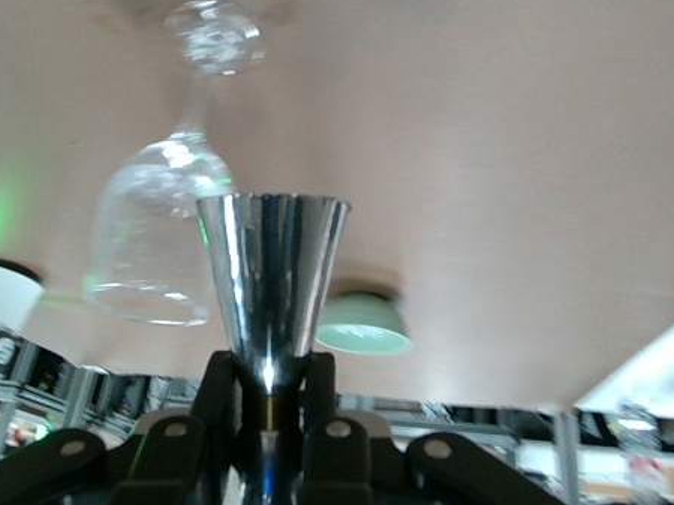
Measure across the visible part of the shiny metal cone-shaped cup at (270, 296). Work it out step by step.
Physical size: about 4.8 cm
Endpoints: (268, 394), (274, 195)
Apparent size = sqrt((274 - 268)^2 + (394 - 195)^2) = 199 px
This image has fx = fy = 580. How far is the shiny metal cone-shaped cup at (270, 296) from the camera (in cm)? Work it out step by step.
Depth = focal length * physical size / apparent size = 580 * 4.8 / 199 = 14.0 cm
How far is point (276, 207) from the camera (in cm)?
13.4
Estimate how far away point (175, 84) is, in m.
0.454
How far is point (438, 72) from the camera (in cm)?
40.9
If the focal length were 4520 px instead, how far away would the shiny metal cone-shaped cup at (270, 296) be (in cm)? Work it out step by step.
Depth = focal length * physical size / apparent size = 4520 * 4.8 / 199 = 109.0 cm
